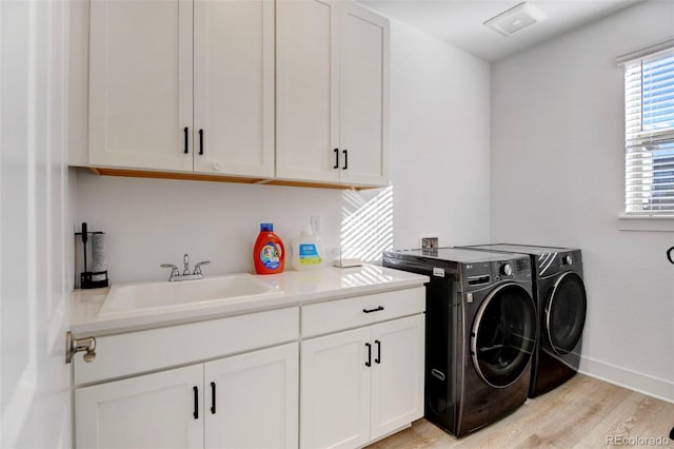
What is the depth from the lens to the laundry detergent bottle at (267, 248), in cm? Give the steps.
Opposite edges: (268, 223), (268, 274)
True size across the line of sight ≈ 28.8 cm
Apparent size = 274 - 223 = 51 px
Focal length ≈ 330 px
Distance = focal length × true size / apparent size = 330 × 28.8 / 51 = 186.4 cm
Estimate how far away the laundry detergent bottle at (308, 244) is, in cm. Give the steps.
Opposite edges: (308, 225), (308, 269)
True size across the line of sight ≈ 26.7 cm
Apparent size = 269 - 225 = 44 px
Distance = focal length × true size / apparent size = 330 × 26.7 / 44 = 200.2 cm
